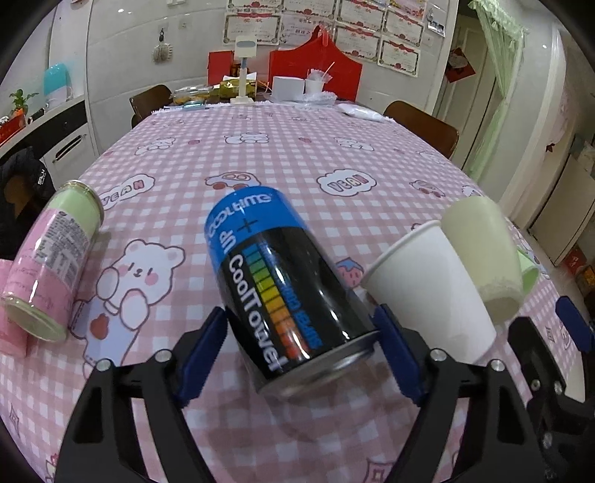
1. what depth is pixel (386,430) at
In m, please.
~0.099 m
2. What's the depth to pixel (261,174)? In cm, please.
~27.8 cm
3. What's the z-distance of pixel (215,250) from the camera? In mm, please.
~119 mm
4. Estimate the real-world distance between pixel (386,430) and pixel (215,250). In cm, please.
~14.8 cm
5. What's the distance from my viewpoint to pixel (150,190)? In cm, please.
~23.3 cm
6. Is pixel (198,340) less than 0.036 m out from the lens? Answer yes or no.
no
